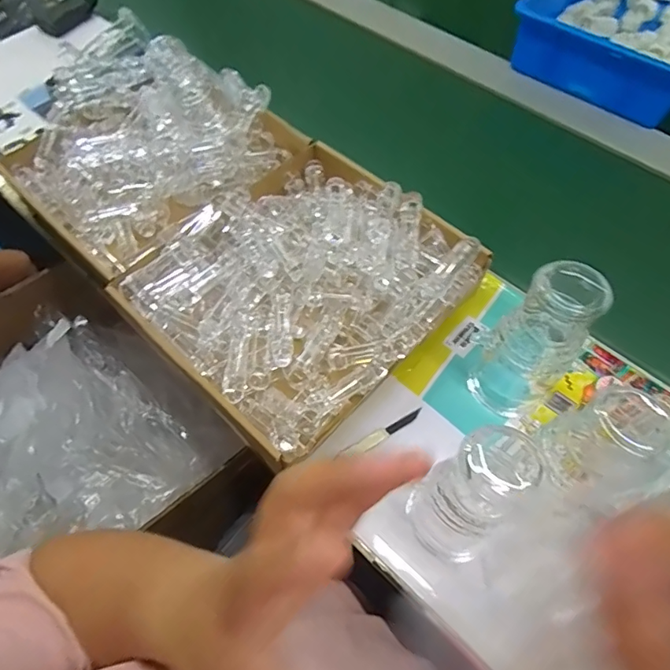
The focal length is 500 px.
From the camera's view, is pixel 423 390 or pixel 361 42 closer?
pixel 423 390

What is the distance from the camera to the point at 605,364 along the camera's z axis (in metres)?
0.532

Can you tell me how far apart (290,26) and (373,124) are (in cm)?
36.6

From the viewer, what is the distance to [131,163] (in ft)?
1.882

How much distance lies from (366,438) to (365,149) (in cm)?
134.5

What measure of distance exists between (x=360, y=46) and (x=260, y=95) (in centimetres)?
89.8

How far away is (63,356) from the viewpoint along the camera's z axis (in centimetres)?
61.3

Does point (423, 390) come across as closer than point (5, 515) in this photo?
Yes

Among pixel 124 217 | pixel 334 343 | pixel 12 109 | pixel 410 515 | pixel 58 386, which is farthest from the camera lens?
pixel 12 109

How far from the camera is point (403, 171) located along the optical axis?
5.347 feet

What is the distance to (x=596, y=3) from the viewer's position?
0.866m

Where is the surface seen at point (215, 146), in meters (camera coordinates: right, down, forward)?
(-0.144, -0.227, 0.600)

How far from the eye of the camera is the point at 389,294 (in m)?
0.511

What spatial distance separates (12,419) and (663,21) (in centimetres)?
118.7

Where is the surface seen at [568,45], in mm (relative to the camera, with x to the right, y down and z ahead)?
(339, -420, 736)

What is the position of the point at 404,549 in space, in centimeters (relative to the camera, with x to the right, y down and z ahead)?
(6.4, 19.9, 45.5)

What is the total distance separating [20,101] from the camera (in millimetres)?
766

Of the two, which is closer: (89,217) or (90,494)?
(89,217)

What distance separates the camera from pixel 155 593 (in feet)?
0.843

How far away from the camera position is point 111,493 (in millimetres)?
644

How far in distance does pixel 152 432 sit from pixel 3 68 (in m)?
0.728

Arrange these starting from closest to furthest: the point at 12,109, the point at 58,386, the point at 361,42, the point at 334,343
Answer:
the point at 334,343, the point at 58,386, the point at 12,109, the point at 361,42

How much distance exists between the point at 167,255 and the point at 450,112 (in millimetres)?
1170
